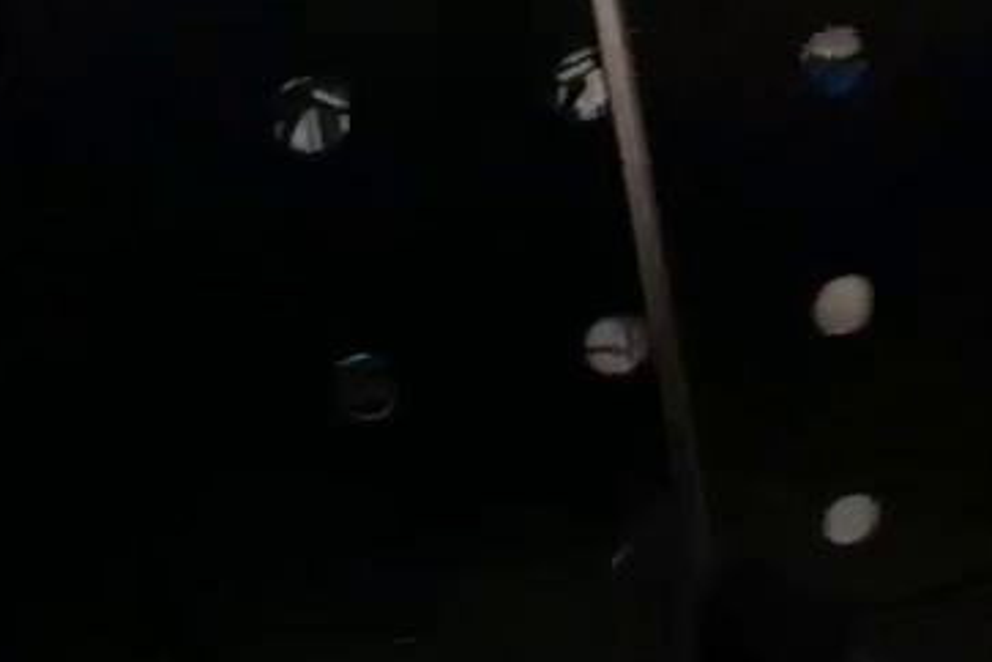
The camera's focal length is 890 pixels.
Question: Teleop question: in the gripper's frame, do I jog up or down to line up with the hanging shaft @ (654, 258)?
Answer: up

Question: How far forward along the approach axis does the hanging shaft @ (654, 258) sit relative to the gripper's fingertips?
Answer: 1.3 centimetres

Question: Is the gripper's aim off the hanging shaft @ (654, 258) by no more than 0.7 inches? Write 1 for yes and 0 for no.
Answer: 0

